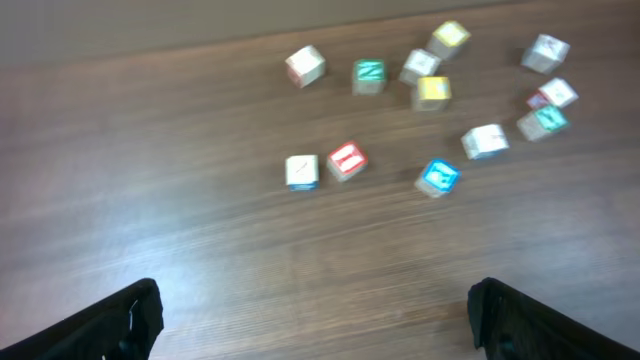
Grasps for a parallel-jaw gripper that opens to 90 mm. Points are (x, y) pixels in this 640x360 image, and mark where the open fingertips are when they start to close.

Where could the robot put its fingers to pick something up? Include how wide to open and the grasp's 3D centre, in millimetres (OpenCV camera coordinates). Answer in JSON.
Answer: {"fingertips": [[415, 165], [453, 195]], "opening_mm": 55, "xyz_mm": [133, 0, 380]}

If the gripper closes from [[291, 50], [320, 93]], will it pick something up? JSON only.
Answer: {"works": true}

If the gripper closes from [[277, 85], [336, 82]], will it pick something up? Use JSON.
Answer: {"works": false, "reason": "slips"}

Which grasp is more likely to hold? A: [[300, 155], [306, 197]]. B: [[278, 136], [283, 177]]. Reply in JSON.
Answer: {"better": "A", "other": "finger_hits_object"}

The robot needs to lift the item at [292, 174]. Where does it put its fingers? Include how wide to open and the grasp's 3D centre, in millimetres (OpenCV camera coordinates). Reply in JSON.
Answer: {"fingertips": [[279, 177], [325, 174]], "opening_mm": 54, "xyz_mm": [-21, -6, 380]}

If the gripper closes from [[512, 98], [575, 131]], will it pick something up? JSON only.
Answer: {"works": true}

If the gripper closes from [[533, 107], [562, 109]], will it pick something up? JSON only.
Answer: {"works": false, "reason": "too_narrow"}

